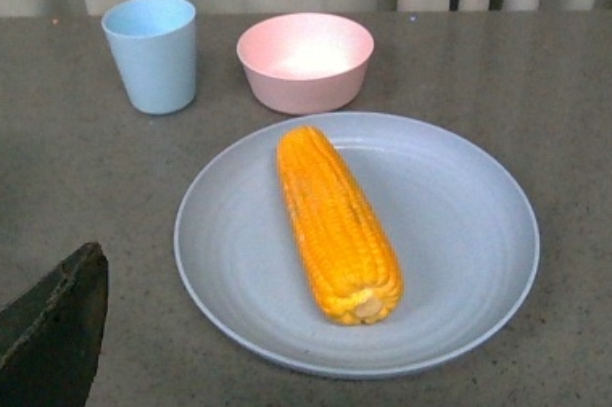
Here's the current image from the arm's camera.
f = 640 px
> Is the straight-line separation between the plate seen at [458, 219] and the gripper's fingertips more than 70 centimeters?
no
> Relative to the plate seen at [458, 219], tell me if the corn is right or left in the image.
left
